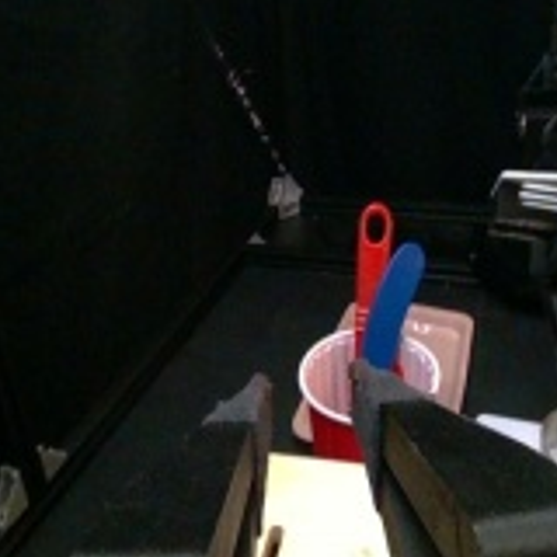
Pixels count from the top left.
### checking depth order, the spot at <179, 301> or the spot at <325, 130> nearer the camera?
The spot at <179, 301>

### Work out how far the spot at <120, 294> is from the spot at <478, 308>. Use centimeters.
50.4 cm

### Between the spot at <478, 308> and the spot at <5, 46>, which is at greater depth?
The spot at <478, 308>

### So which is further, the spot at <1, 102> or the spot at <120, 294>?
The spot at <120, 294>

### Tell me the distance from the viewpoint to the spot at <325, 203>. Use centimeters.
108.9 cm

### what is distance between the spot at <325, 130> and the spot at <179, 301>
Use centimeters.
43.2 cm

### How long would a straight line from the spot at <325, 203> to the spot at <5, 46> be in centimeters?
66.0 cm

